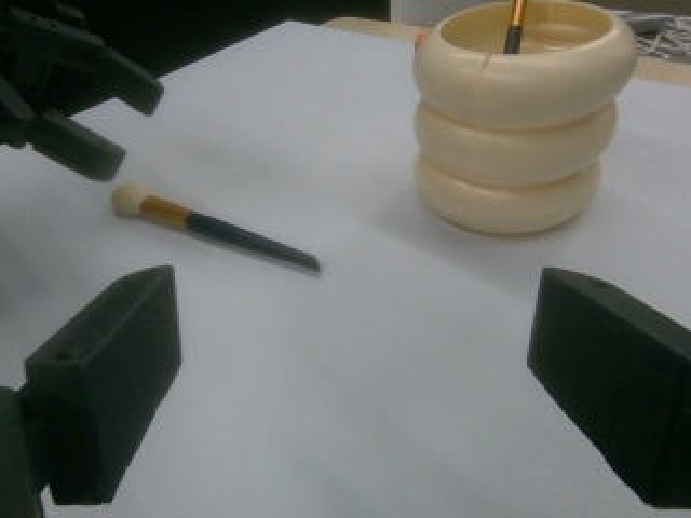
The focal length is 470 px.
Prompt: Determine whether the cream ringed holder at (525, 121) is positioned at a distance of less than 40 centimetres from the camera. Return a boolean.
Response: true

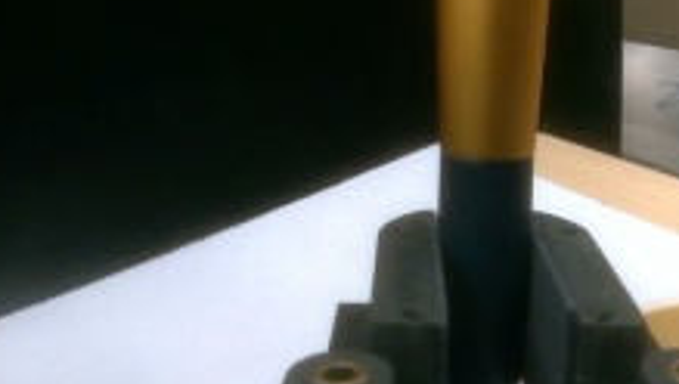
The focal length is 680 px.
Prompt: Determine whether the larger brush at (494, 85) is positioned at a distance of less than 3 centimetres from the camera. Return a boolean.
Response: false

